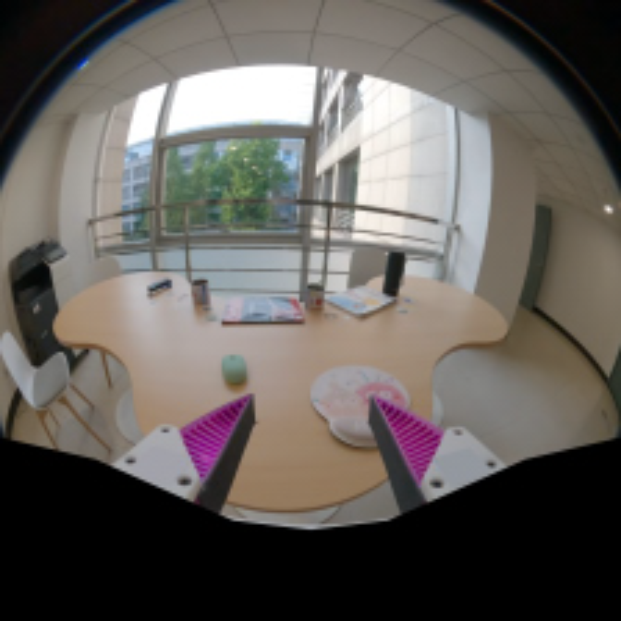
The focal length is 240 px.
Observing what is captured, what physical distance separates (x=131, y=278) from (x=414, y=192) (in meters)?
3.015

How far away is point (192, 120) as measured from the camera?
5.027ft

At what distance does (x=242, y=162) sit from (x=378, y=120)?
1892 mm

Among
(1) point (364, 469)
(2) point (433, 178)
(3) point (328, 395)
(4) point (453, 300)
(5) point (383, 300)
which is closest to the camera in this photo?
(1) point (364, 469)

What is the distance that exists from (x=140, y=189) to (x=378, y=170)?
2711mm

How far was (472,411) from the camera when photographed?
134.7cm

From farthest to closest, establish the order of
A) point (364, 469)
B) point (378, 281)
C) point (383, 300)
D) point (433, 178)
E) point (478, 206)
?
point (433, 178), point (478, 206), point (378, 281), point (383, 300), point (364, 469)

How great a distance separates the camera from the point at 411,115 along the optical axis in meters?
2.155

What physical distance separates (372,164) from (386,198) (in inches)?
19.04

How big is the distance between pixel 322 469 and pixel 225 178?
2278 millimetres

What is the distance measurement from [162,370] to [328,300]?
2.183 ft

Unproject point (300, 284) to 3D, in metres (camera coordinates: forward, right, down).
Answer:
(2.310, -0.097, -0.245)

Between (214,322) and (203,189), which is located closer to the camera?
(214,322)

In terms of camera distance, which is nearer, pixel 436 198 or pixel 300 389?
pixel 300 389

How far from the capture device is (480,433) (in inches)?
45.34

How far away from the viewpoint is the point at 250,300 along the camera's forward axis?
92.2 centimetres

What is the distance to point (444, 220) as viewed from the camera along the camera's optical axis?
7.297 ft

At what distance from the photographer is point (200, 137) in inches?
64.32

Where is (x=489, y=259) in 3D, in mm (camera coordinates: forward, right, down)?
(1801, 1694, -480)

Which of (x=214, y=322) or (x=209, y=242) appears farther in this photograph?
(x=209, y=242)

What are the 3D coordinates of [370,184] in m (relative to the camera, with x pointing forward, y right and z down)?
(2.411, 0.663, -1.407)

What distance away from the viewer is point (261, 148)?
1807mm

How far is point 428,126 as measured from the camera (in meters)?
2.008
